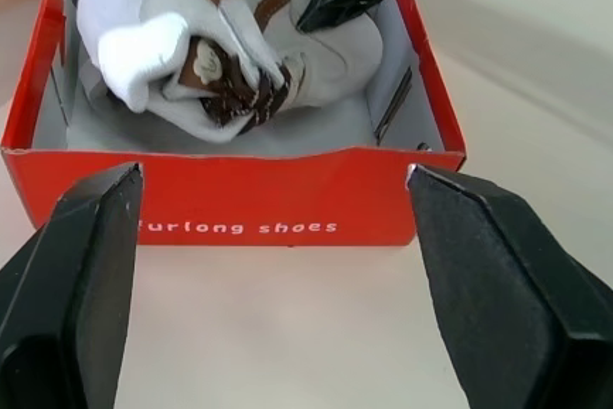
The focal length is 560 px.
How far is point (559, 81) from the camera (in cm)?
35.0
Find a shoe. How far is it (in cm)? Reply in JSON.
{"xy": [191, 37], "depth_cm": 24.0}
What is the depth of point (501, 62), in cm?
35.6
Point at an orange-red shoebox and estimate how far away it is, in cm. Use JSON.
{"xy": [317, 181], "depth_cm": 23.4}
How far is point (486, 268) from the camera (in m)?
0.074
